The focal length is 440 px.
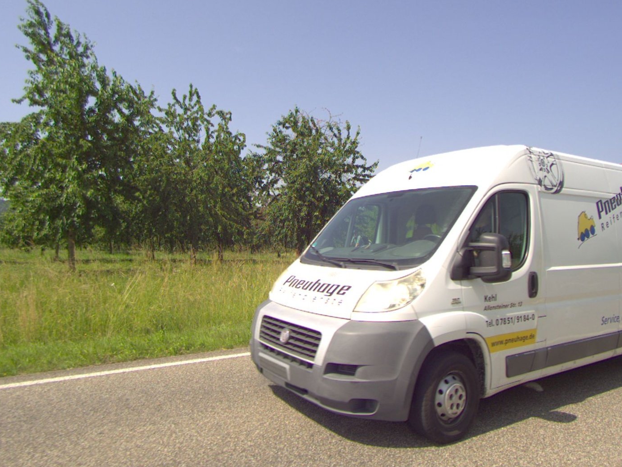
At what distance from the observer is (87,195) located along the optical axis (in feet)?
40.8

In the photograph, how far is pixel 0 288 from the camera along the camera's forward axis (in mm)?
8273

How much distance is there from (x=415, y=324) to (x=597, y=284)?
2.06 meters

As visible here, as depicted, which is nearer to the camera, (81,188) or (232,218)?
(81,188)

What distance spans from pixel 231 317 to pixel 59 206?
970 cm

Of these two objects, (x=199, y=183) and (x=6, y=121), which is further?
(x=199, y=183)

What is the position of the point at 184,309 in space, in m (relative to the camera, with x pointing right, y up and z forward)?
(-2.50, -1.43, 8.51)

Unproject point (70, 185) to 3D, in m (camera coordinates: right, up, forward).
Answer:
(-7.42, 1.41, 13.20)

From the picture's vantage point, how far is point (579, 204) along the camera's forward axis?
15.4ft

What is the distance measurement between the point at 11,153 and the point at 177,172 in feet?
18.1

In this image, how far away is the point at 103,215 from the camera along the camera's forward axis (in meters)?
13.8

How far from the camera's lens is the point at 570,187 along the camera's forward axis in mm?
4665

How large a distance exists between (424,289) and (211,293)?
19.2 ft

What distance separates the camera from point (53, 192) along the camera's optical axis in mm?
13332

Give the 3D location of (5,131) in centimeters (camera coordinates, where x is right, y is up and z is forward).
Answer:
(-1072, 343, 1489)

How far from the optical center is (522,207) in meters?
5.60

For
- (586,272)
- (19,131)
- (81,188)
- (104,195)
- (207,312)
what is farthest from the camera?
(104,195)

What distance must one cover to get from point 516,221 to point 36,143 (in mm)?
16140

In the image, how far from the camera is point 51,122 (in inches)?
577

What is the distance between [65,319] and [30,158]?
346 inches

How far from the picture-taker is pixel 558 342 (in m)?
4.34

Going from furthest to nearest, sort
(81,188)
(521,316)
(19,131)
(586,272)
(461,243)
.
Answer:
(19,131), (81,188), (461,243), (586,272), (521,316)

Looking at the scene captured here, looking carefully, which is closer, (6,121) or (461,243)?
(461,243)
